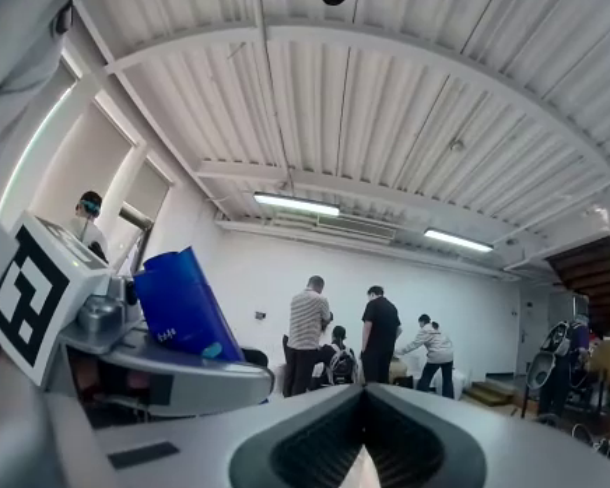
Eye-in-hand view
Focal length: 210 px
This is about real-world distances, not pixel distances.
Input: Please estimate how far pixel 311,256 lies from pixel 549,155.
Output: 377.0 centimeters
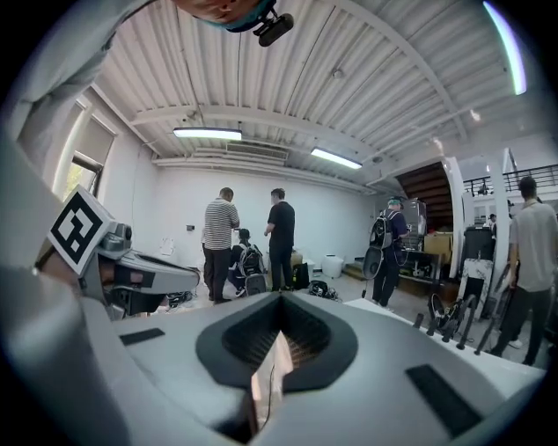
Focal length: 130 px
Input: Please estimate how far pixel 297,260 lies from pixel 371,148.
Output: 279.2 centimeters
